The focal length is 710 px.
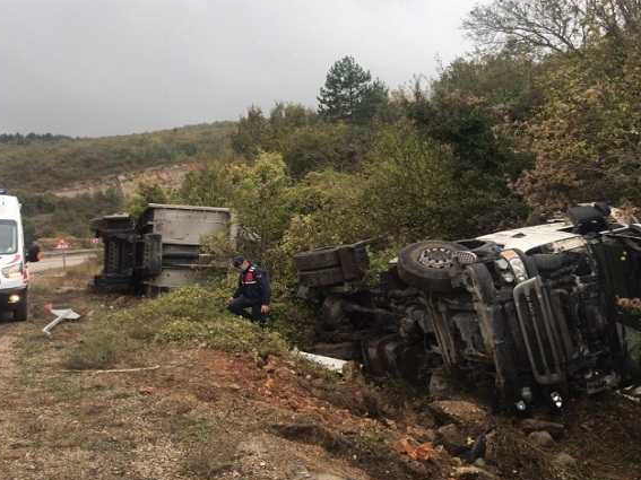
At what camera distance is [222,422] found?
5.92 metres

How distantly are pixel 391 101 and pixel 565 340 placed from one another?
999 cm

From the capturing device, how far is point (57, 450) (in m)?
5.31

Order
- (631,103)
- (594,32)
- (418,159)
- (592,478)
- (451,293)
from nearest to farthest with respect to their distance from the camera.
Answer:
(592,478) → (451,293) → (631,103) → (594,32) → (418,159)

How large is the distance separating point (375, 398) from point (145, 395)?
261cm

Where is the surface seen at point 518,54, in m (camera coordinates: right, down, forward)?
(5.96, -5.61, 21.98)

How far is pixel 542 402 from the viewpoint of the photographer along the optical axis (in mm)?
7873

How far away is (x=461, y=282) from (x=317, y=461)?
2.92 metres

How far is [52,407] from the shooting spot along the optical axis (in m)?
6.51

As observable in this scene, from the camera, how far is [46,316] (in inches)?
545

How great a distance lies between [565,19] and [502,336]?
14627mm

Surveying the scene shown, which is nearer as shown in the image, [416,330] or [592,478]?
[592,478]

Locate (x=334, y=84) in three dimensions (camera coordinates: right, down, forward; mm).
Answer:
(749, -8877, 40573)

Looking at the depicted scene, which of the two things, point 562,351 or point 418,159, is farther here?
point 418,159

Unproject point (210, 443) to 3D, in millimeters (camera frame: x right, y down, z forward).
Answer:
(-839, 1555, 5387)

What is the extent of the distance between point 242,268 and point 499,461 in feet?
17.8

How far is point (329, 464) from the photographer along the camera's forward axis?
5.31 metres

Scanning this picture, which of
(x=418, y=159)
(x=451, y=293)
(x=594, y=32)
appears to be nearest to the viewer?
(x=451, y=293)

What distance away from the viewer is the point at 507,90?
16060mm

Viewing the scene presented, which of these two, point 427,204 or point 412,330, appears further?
point 427,204

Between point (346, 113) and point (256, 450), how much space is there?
35409mm

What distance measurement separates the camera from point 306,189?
1758cm

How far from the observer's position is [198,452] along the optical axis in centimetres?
521
